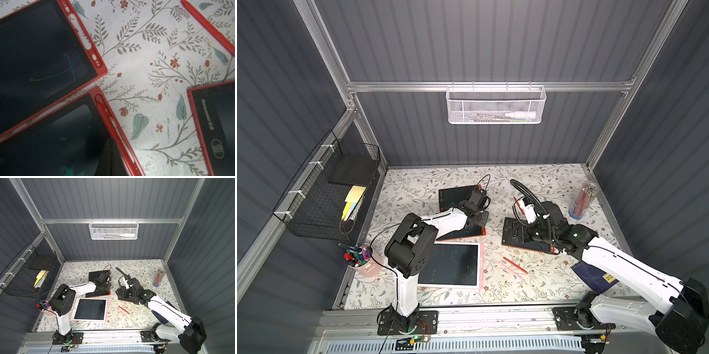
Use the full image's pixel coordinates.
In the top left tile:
Between the stylus at (102, 112) and the surface at (73, 113), how far is it in centimeters?
=> 4 cm
Between the surface at (146, 30) and the mid red tablet at (37, 144), how far is it in centimeters?
=> 20 cm
Between the surface at (57, 144) and the surface at (166, 140), how far is it in centimeters?
=> 13 cm
Between the surface at (138, 135) and the surface at (54, 29), how far is it in centimeters?
=> 18 cm
How far back from the lens is the stylus at (102, 112) in centimeters?
=> 12 cm
How much distance separates the camera from the mid red tablet at (37, 144) in centimeters?
=> 11 cm
whether the surface at (146, 30) is farther from the viewer than the surface at (57, 144)
(Y/N)
=> Y
